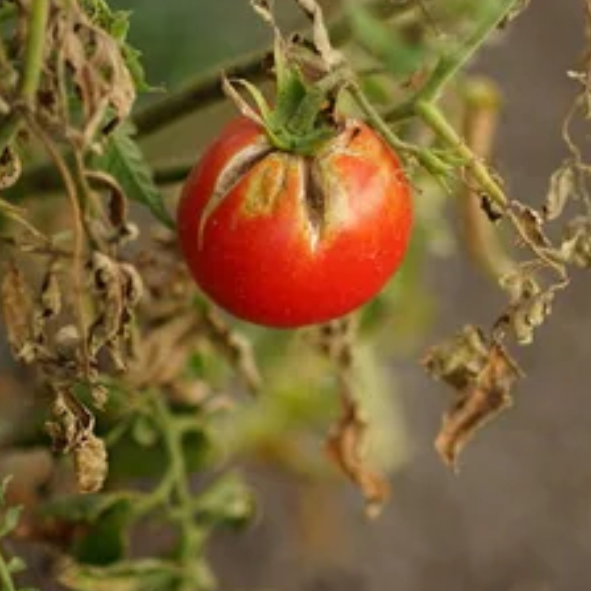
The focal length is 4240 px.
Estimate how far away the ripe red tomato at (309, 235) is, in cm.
100.5
